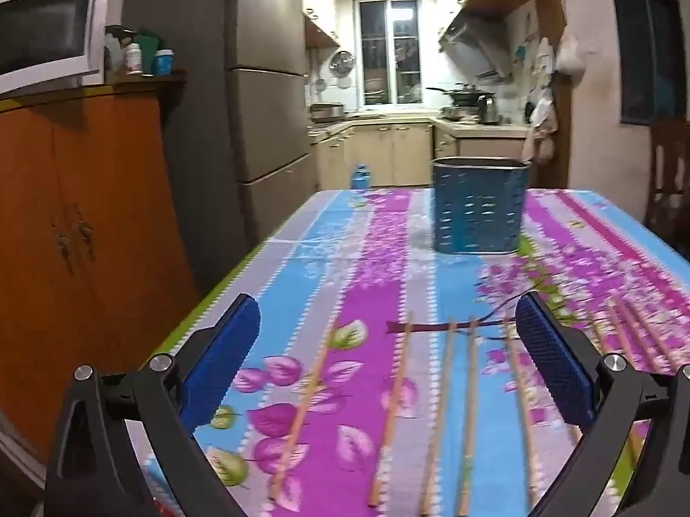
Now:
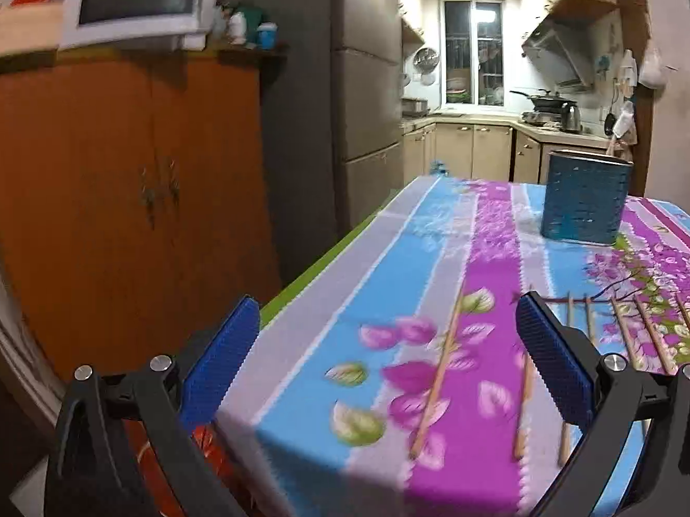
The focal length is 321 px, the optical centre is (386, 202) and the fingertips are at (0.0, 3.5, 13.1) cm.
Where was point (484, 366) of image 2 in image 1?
[346, 407]
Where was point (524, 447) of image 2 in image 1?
[380, 494]
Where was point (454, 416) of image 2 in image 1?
[312, 461]
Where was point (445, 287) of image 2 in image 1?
[318, 321]
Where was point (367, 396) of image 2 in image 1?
[235, 438]
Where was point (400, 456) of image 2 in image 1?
[262, 497]
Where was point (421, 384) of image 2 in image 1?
[283, 428]
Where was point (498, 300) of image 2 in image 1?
[372, 332]
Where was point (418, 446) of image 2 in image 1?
[276, 490]
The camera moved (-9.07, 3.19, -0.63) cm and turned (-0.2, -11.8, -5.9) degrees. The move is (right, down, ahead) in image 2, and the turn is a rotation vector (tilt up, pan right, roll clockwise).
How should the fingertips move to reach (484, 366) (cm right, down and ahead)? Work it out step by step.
Same point in image 1: (346, 407)
Lens distortion: too large to triangulate
Estimated depth: about 25.0 cm
Right of the camera: about 8.8 cm
Down from the camera: about 14.7 cm
From the fingertips = (right, down, depth) - fingertips = (8.8, 14.7, 25.0) - (0.0, 3.5, 13.1) = (8.8, 11.2, 11.9) cm
Would the fingertips close on that exact spot? no
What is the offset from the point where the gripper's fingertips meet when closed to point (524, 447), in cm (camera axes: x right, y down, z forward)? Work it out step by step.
Same point in image 1: (380, 494)
Lens distortion: too large to triangulate
Estimated depth: about 16.3 cm
Right of the camera: about 9.9 cm
Down from the camera: about 17.6 cm
From the fingertips = (right, down, depth) - fingertips = (9.9, 17.6, 16.3) - (0.0, 3.5, 13.1) = (9.9, 14.1, 3.2) cm
Would the fingertips close on that exact spot? no
